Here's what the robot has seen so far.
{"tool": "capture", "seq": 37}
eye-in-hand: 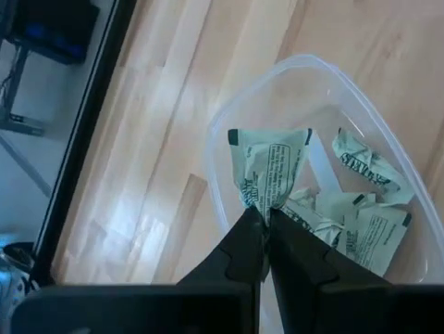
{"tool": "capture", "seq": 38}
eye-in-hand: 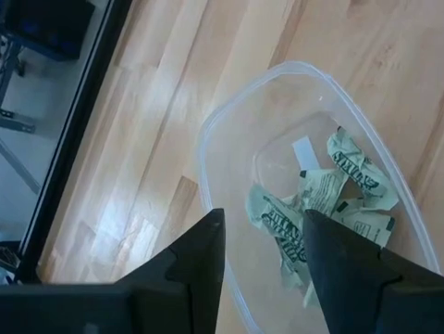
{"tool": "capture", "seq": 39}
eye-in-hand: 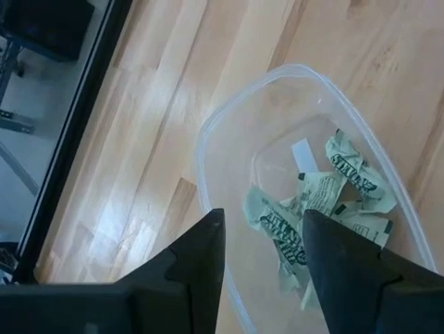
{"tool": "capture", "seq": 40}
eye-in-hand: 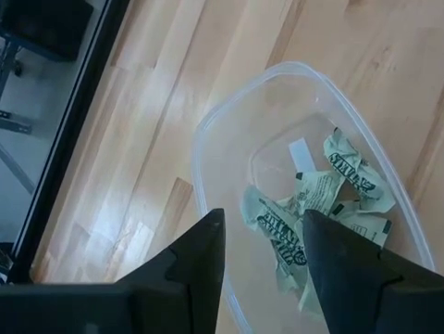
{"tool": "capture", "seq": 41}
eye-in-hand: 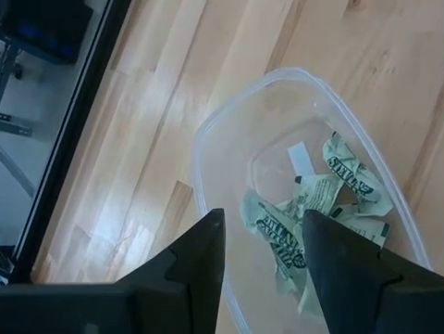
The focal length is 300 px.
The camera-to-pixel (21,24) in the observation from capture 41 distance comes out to 195.0 centimetres.
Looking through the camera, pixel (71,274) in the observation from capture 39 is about 33.0 centimetres away.
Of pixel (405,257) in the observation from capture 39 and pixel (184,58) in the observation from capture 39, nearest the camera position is pixel (405,257) in the observation from capture 39.
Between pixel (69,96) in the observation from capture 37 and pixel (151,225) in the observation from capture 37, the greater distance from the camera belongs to pixel (69,96) in the observation from capture 37.
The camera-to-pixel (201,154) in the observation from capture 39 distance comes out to 24.6 centimetres.
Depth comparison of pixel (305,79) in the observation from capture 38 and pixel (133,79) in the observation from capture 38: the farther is pixel (133,79) in the observation from capture 38.
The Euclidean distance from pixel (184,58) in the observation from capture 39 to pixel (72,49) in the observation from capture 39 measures 226.6 centimetres.
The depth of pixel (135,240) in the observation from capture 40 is 27.1 centimetres.
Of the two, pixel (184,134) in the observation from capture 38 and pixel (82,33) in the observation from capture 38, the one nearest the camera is pixel (184,134) in the observation from capture 38.
